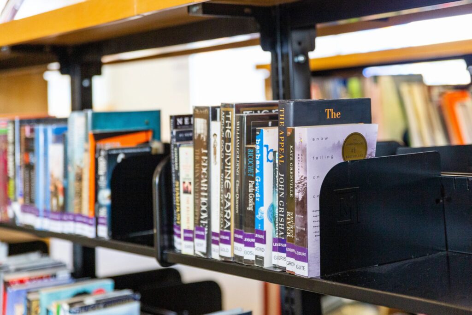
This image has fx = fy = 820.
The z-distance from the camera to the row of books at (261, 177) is 45.7 in.
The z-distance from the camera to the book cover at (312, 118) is 44.1 in.
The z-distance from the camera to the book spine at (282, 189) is 44.5 in.
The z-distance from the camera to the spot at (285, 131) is 44.0 in.
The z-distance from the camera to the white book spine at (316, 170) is 42.8 in.
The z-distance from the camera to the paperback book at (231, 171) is 47.6 in.
